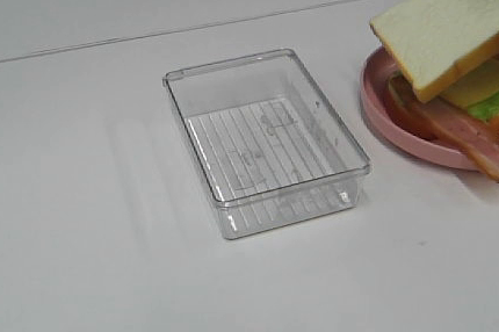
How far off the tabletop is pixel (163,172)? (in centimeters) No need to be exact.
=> Roughly 0 cm.
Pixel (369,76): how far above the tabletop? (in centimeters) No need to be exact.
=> Roughly 2 cm.
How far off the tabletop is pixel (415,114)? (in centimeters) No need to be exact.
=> Roughly 3 cm.
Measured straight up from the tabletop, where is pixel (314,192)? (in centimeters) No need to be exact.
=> Roughly 3 cm.
